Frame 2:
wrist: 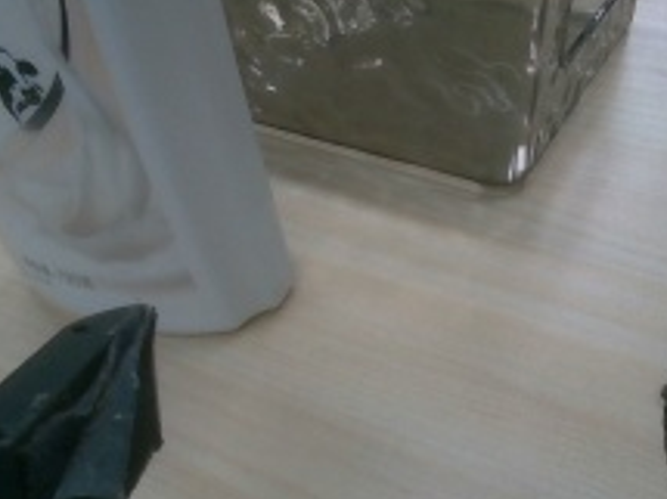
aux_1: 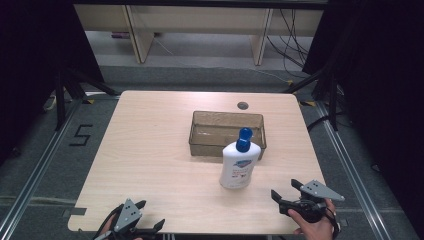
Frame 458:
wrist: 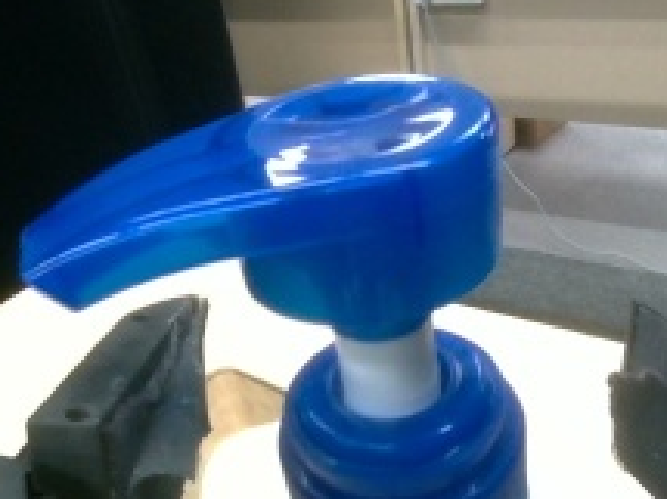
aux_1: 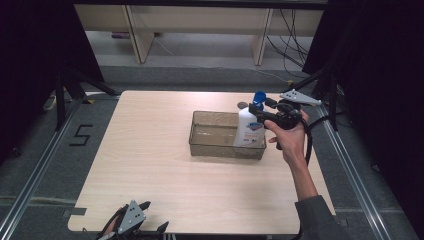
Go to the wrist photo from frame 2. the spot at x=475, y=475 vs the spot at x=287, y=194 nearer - The spot at x=475, y=475
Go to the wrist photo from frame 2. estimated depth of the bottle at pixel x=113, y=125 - 15.7 centimeters
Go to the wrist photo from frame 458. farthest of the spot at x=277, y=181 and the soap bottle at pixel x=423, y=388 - The soap bottle at pixel x=423, y=388
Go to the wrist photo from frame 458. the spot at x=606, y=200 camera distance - 181.7 centimeters
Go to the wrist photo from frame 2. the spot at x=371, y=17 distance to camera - 22.3 centimeters
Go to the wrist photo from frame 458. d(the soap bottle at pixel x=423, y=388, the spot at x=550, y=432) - 33.0 centimeters
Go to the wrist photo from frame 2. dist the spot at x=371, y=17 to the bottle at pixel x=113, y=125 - 10.2 centimeters
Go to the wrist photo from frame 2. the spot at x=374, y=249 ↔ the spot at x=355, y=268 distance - 1.1 centimeters
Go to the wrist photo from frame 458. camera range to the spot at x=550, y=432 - 38.6 centimeters
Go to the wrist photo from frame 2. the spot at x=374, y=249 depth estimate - 23.1 centimeters
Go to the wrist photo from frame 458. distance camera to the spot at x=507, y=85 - 154.6 centimeters
